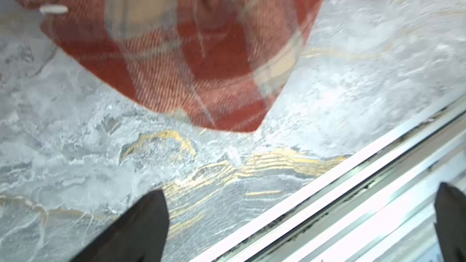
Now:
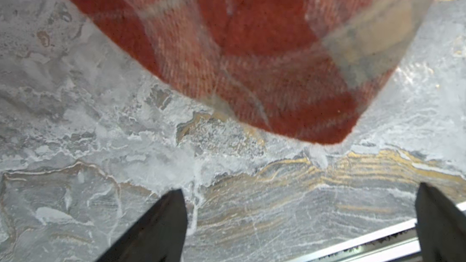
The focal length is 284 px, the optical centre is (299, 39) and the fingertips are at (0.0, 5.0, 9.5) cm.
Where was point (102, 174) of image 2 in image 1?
[29, 204]
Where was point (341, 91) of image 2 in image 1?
[258, 99]
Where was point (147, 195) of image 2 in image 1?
[78, 217]
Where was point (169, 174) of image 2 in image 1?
[106, 192]
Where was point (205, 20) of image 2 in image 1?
[187, 60]
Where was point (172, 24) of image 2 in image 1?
[156, 63]
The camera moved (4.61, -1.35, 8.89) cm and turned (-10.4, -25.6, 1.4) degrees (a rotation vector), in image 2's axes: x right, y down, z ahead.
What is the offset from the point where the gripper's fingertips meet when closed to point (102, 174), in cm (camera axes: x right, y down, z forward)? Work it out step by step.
In image 1: (29, 204)
Lens distortion: small
With the camera's turn undone = (29, 204) rotated by (10.4, 25.6, -1.4) degrees = (219, 116)
Parallax in x = 219 − 102 = 117 px
Pixels from centre = 219 − 299 = -80 px
Depth = (focal length × move right − pixels from centre × move ahead) ÷ parallax = (284 × 4.61 − (-80) × 8.89) ÷ 117 = (1309.24 − (-711.2)) ÷ 117 = 2020.44 ÷ 117 = 17.3 cm
Right of the camera ≈ -12.1 cm
Down from the camera ≈ 7.7 cm
From the fingertips = (right, down, depth) − fingertips = (-12.1, 7.7, 17.3) − (0.0, 5.0, 9.5) = (-12.1, 2.7, 7.8) cm
Between the fingers? no
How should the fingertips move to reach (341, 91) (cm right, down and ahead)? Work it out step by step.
In image 1: (258, 99)
Lens distortion: small
With the camera's turn undone = (258, 99) rotated by (10.4, 25.6, -1.4) degrees = (389, 46)
Parallax in x = 389 − 341 = 48 px
Pixels from centre = 389 − 299 = 90 px
Depth = (focal length × move right − pixels from centre × move ahead) ÷ parallax = (284 × 4.61 − 90 × 8.89) ÷ 48 = (1309.24 − 800.1) ÷ 48 = 509.14 ÷ 48 = 10.6 cm
Right of the camera = (x − centre x) × depth ÷ focal length = (341 − 299) × 10.6 ÷ 284 = 1.6 cm
Down from the camera = (y − centre y) × depth ÷ focal length = (91 − 39) × 10.6 ÷ 284 = 1.9 cm
From the fingertips = (right, down, depth) − fingertips = (1.6, 1.9, 10.6) − (0.0, 5.0, 9.5) = (1.6, -3.1, 1.1) cm
Between the fingers? no
